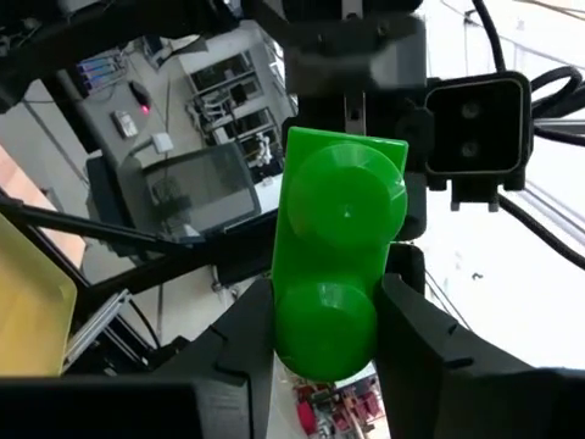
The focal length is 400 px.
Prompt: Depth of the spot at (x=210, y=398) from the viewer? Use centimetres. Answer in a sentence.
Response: The camera is separated from the spot at (x=210, y=398) by 4.3 centimetres.

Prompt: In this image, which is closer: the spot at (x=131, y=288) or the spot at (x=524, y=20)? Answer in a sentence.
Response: Measured from the camera, the closer of the spot at (x=131, y=288) and the spot at (x=524, y=20) is the spot at (x=131, y=288).

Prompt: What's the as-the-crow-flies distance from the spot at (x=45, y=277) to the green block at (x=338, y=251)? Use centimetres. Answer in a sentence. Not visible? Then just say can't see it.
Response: The straight-line distance between the spot at (x=45, y=277) and the green block at (x=338, y=251) is 59.2 centimetres.

